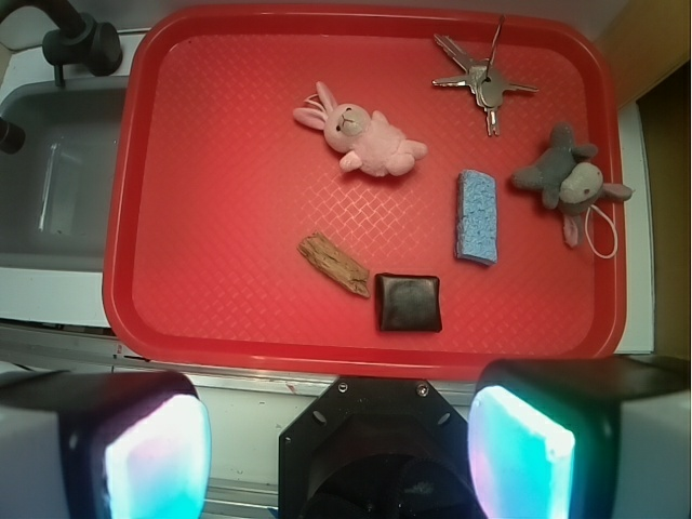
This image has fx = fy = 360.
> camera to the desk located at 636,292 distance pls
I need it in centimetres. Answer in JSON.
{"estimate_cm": 28.1}
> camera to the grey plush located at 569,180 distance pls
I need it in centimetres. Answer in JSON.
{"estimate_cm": 25.5}
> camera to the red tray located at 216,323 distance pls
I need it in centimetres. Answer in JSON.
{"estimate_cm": 28.8}
